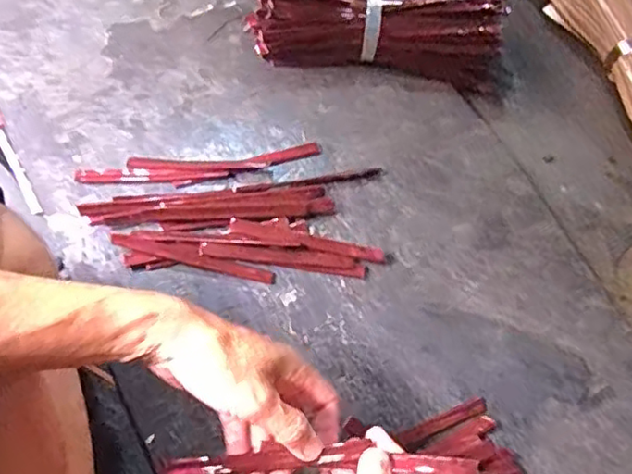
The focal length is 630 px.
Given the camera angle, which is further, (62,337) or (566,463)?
(566,463)

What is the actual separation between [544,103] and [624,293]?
0.228 metres

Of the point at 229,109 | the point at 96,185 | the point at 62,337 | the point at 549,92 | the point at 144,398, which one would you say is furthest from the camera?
the point at 549,92

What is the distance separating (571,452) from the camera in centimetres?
54.1

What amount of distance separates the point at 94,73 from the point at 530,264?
47.1cm

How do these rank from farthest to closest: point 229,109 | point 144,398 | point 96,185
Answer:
point 229,109 > point 96,185 > point 144,398

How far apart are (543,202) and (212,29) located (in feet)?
1.265

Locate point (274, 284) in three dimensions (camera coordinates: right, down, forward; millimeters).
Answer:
(-38, 43, 570)

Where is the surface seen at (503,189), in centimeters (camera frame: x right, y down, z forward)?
(18.3, -4.6, 63.6)

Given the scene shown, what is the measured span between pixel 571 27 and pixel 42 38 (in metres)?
0.576

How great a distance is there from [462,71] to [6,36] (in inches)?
18.78

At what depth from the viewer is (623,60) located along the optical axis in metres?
0.706

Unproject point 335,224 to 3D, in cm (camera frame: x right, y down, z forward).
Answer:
(1.8, -1.1, 59.8)

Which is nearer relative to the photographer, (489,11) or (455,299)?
(455,299)

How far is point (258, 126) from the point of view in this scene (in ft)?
2.104

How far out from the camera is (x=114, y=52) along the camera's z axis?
2.165 ft

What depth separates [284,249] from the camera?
580 millimetres

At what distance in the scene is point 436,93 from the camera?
2.247 feet

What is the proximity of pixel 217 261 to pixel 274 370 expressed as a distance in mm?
193

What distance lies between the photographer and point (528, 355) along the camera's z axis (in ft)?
1.868

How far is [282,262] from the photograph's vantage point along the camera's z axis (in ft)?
1.895

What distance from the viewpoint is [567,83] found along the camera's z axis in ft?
2.422

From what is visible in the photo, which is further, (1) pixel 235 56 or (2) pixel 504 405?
(1) pixel 235 56
